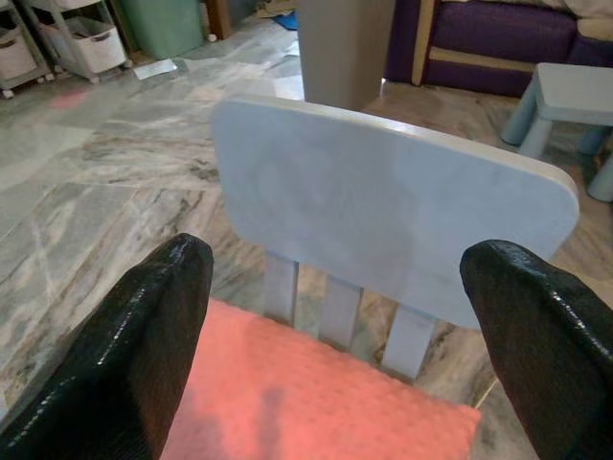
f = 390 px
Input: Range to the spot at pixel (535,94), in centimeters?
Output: 112.4
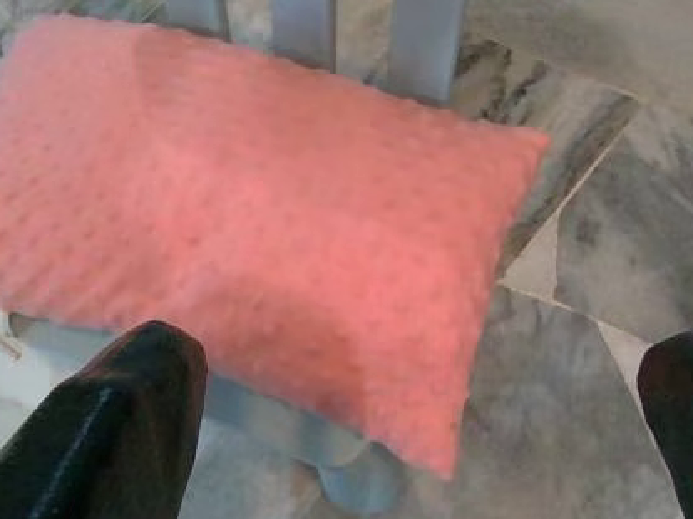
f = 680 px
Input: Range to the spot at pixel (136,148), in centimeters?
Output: 43.8
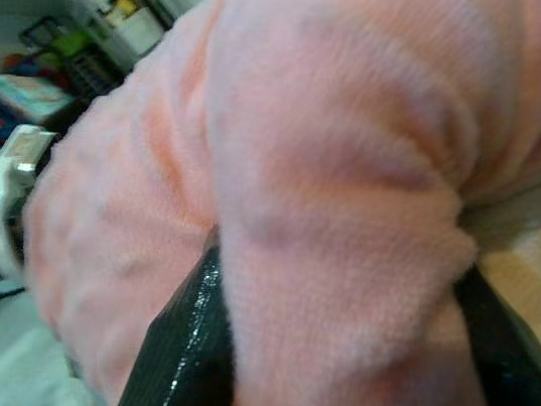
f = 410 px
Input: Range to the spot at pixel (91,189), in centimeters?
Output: 12.7
